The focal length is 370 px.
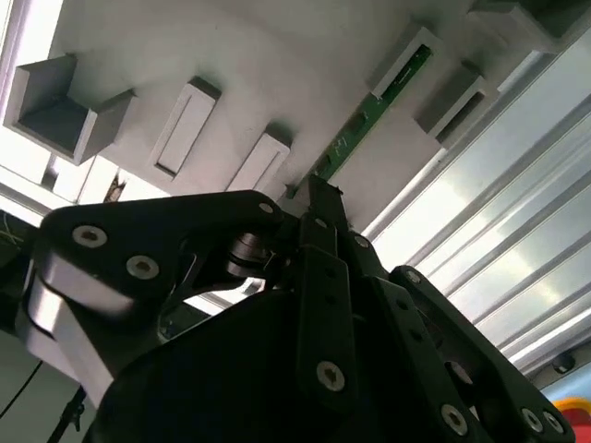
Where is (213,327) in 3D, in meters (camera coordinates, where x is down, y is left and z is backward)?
(0.022, 0.016, -0.073)

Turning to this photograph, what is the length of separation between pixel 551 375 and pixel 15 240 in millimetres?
1586

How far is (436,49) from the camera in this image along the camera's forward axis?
0.162 meters

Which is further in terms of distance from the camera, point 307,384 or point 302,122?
point 302,122

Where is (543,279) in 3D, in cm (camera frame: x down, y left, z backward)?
(4.4, -18.3, -26.6)

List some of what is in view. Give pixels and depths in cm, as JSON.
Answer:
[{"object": "ram", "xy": [388, 88], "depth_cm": 17.7}]

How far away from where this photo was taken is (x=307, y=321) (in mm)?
75

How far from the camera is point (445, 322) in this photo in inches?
4.22

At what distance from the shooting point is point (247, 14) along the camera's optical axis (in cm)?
17.9

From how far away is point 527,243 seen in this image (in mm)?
250

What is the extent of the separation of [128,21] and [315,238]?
0.154 m

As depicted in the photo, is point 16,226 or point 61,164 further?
point 16,226

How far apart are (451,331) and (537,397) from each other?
0.080 feet

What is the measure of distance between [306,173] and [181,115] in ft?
0.256

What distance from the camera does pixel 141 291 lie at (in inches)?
2.69

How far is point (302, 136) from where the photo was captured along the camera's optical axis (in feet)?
0.690

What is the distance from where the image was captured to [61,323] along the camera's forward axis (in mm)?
71

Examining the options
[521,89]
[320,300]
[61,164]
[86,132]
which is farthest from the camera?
[61,164]
